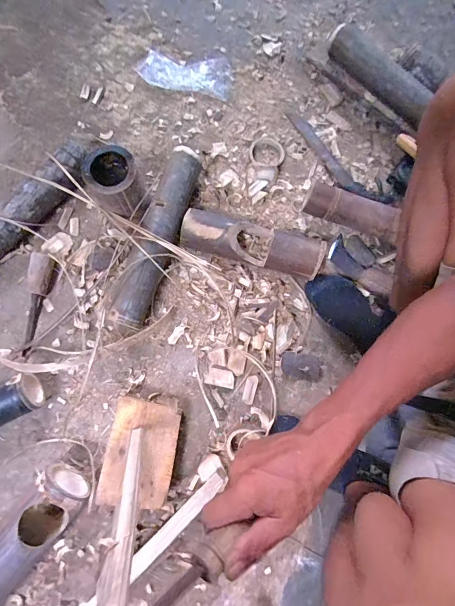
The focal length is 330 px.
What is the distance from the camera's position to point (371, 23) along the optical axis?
0.80 meters

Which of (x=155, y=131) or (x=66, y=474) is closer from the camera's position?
(x=66, y=474)

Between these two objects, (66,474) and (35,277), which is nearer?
(66,474)

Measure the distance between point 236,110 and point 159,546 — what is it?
897 millimetres

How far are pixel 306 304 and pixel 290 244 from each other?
0.12 m

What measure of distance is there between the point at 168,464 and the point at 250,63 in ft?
2.85

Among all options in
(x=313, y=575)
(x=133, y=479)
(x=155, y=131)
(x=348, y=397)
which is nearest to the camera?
(x=348, y=397)

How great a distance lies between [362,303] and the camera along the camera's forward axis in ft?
2.13

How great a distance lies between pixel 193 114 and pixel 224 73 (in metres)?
0.12

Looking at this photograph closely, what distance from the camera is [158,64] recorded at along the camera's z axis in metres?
0.77

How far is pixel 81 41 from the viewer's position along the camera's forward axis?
77.5 cm

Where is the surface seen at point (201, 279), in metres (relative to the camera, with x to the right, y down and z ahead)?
(-0.052, -0.047, 0.669)

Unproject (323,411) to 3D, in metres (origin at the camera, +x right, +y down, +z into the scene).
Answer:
(0.097, 0.110, 0.336)

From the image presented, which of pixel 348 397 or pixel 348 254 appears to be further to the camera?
pixel 348 254

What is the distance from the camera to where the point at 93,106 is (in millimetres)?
744

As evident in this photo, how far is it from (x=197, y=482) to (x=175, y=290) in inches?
14.15

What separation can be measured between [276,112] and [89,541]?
943 mm

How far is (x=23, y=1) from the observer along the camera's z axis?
0.79m

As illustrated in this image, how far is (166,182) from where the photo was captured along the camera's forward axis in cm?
62.9

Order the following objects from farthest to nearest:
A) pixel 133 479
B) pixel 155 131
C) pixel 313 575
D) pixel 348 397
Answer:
pixel 155 131, pixel 313 575, pixel 133 479, pixel 348 397

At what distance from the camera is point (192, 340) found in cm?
64.6

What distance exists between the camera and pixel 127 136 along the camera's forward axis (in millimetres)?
728

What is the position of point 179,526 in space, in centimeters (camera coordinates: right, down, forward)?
(-8.5, 39.3, 58.3)
